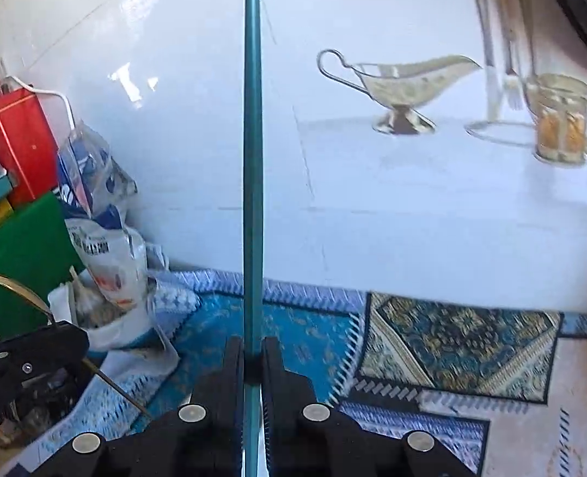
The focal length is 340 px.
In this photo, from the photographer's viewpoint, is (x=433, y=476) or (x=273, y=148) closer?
(x=433, y=476)

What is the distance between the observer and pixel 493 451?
0.802 ft

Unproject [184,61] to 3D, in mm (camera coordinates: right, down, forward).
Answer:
(-105, -185, 299)

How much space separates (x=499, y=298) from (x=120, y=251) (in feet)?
1.44

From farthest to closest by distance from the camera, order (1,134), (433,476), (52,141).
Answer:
1. (52,141)
2. (1,134)
3. (433,476)

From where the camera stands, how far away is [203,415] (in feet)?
0.23

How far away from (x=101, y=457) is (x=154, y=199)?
42.9 centimetres

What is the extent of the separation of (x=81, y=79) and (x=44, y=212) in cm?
22.3

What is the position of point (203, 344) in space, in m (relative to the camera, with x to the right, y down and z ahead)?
(-0.126, 0.150, 0.446)

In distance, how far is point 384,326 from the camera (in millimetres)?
378

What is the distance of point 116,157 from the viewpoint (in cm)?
41.9

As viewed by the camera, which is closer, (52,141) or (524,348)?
(524,348)

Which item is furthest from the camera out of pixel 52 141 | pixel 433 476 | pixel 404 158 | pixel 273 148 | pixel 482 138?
pixel 52 141

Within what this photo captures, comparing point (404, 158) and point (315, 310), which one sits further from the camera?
point (315, 310)

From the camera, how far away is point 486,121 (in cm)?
23.1

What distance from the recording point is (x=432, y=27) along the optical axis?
8.11 inches

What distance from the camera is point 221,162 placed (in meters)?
0.36

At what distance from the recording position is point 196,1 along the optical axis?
9.98 inches

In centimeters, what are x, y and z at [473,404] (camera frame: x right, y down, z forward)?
(20.3, 17.2, 29.5)

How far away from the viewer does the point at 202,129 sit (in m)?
0.34

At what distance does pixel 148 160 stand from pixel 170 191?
0.168 ft

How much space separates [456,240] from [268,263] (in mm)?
232

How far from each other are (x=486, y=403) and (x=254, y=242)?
0.34m
